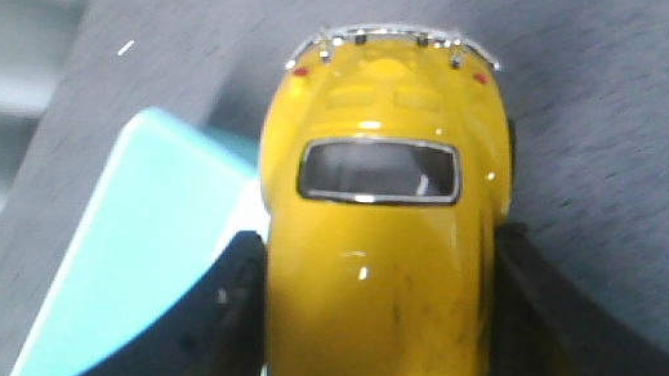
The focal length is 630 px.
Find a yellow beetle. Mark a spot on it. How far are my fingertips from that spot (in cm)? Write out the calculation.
Where the fingertips would meet: pixel (375, 310), depth: about 11.6 cm
Yellow beetle: pixel (386, 161), depth: about 10.0 cm
Forward = object depth - fingertip depth = 10.0 - 11.6 = -1.6 cm
Right of the fingertips: about 0.2 cm
Down from the fingertips: about -2.8 cm
Total distance = sqrt(forward^2 + right^2 + down^2) = sqrt((-1.6)^2 + 0.2^2 + (-2.8)^2) = 3.2 cm
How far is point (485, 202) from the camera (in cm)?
10.7
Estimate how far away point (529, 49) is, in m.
0.322
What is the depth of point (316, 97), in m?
0.111
